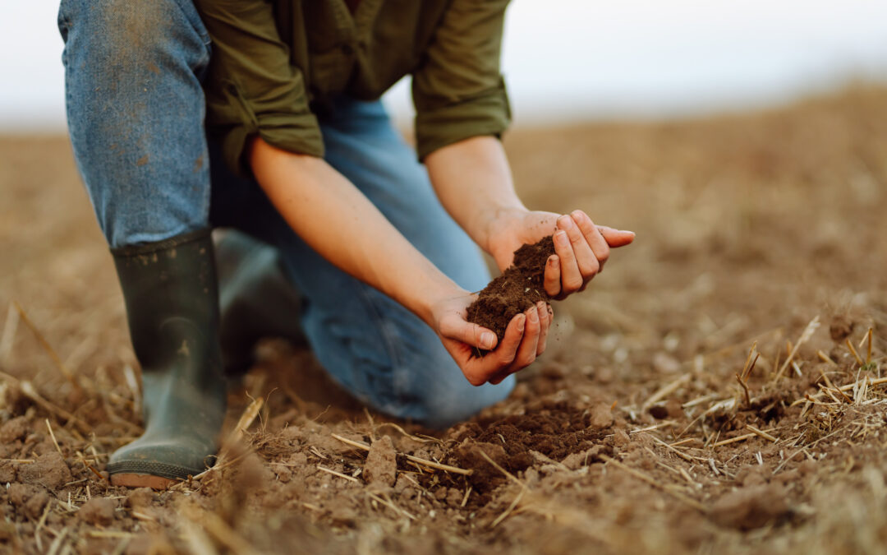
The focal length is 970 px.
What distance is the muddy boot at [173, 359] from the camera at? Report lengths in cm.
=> 119.4 centimeters
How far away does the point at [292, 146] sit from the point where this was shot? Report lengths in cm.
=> 116.7 centimeters
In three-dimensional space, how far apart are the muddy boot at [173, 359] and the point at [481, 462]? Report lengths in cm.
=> 41.8 centimeters
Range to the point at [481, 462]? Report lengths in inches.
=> 40.5 inches
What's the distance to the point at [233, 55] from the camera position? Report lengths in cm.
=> 115.1 centimeters
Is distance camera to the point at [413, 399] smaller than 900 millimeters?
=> No
